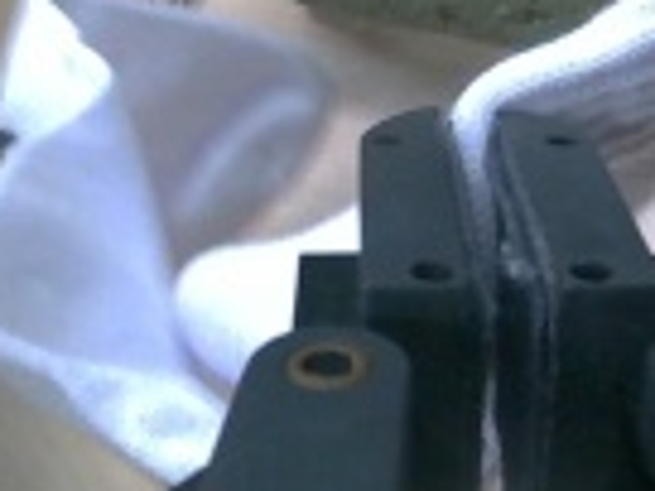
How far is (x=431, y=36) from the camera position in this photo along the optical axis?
0.259 m

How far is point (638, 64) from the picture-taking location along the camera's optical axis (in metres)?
0.125

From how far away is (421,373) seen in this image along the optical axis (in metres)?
0.079

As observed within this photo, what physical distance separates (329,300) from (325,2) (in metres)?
0.208

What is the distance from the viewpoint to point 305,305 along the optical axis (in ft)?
0.283

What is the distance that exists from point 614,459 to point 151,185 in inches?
5.50

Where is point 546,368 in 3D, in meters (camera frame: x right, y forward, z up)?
(0.016, 0.079, -0.009)

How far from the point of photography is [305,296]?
0.088 meters

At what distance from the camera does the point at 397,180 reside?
0.093 m

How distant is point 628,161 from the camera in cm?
13.7

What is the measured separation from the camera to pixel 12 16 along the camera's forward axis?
0.388 m

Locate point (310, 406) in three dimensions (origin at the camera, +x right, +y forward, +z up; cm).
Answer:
(-0.1, 6.7, -1.0)

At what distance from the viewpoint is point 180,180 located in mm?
209

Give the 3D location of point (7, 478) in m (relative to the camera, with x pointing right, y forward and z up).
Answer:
(-0.080, 0.275, -0.058)

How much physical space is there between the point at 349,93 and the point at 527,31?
0.182ft
